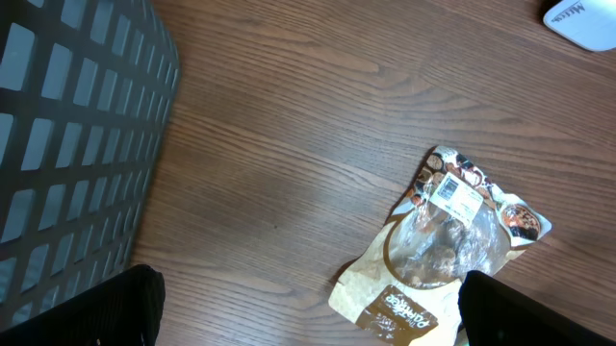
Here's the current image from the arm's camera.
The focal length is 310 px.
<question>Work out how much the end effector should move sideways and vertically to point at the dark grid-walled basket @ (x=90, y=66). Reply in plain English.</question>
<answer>Approximately 127 millimeters left and 49 millimeters up.</answer>
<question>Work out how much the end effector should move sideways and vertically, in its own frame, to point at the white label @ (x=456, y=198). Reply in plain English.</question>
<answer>Move the gripper 165 millimeters right and 105 millimeters down.</answer>
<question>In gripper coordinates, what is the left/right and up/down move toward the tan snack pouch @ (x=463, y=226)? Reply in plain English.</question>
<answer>It's 171 millimeters right and 131 millimeters down.</answer>
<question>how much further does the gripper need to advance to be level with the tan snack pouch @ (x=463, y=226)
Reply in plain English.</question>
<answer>213 millimeters ahead.</answer>
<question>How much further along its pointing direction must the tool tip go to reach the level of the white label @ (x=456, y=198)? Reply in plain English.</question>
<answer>Roughly 230 millimeters.</answer>
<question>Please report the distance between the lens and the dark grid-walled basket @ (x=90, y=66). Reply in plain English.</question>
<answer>Depth: 180 millimeters.</answer>
